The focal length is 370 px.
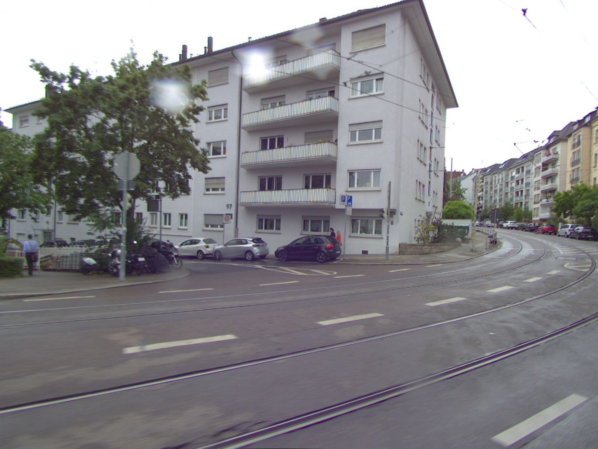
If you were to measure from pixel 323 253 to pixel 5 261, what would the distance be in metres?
14.5

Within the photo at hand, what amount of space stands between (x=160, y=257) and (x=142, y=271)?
2.55 metres

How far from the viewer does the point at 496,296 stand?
29.2ft

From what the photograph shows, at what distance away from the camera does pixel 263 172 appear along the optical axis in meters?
27.7

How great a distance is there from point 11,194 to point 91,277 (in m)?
23.0

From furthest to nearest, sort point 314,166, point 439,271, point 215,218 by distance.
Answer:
point 215,218, point 314,166, point 439,271

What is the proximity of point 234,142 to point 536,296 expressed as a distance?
23548mm

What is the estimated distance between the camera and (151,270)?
14113 mm

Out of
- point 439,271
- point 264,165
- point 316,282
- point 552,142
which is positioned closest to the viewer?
point 316,282

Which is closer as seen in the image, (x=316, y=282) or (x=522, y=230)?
(x=316, y=282)

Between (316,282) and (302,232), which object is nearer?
(316,282)

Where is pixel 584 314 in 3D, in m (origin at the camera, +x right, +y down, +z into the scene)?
(5.37, 1.63, 7.19)

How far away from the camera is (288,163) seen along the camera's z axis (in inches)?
1042

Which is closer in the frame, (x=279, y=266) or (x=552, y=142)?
(x=279, y=266)

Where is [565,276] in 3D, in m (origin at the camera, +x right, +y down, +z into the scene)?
(8.79, 1.65, 12.57)

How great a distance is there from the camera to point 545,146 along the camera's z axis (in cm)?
7792

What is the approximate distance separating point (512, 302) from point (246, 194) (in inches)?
835

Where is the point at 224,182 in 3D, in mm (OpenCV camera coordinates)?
(-5942, -3164, 28861)

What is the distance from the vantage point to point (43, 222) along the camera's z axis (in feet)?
137

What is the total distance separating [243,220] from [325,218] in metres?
6.74

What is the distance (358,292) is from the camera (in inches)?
365

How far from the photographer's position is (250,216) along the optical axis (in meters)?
28.0

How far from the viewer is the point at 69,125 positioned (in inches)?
636
